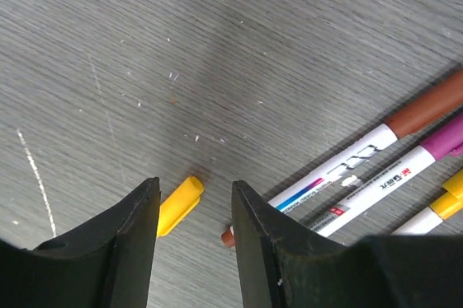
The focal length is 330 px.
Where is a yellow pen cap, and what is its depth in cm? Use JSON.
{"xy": [184, 198], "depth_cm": 17.1}
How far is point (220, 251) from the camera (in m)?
0.187
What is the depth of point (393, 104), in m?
0.152
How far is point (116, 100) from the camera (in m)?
0.169
